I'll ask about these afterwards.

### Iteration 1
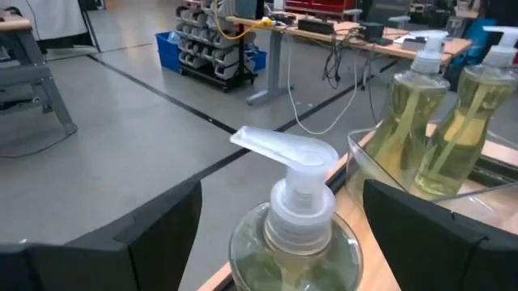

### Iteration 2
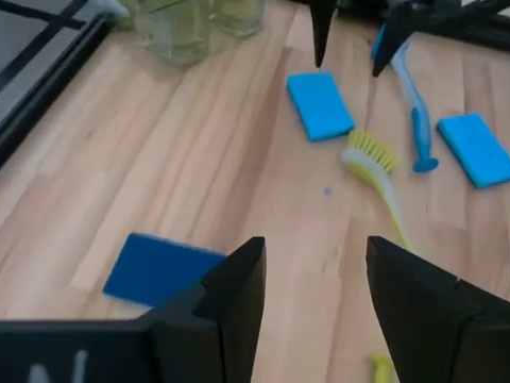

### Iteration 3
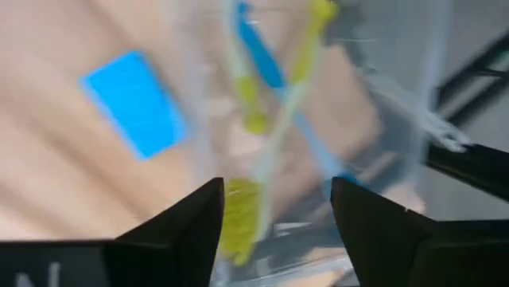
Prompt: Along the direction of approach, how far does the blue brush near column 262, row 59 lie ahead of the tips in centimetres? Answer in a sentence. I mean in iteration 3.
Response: Along the tool axis, the blue brush near column 262, row 59 sits beyond the tool tip by 17.9 cm.

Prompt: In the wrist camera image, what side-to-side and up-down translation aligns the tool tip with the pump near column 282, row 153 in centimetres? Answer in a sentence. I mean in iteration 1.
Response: In the wrist camera view, aligning the jaws with the pump near column 282, row 153 takes a move of 0.2 cm left and 2.0 cm up.

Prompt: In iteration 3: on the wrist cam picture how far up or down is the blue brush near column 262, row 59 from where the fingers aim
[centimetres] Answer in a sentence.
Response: In the tool frame, the up-or-down offset from the tool line to the blue brush near column 262, row 59 is 4.9 cm up.

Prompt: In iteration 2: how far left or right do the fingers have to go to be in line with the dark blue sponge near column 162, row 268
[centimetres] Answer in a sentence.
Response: Lining my fingers up with the dark blue sponge near column 162, row 268 takes a sideways move of 13.1 cm left.

